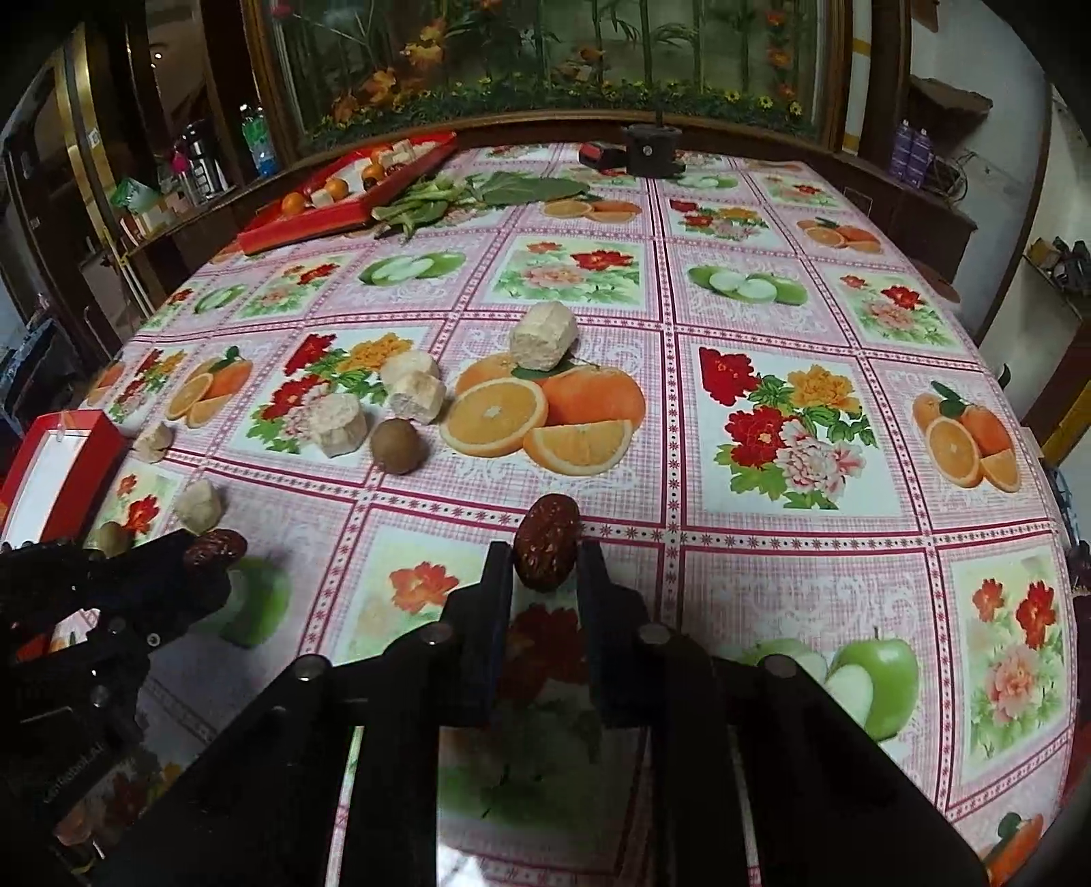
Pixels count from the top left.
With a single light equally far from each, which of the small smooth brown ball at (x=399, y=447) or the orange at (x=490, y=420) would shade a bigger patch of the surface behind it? the orange
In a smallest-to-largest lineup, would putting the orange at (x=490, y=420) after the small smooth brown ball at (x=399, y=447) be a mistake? no
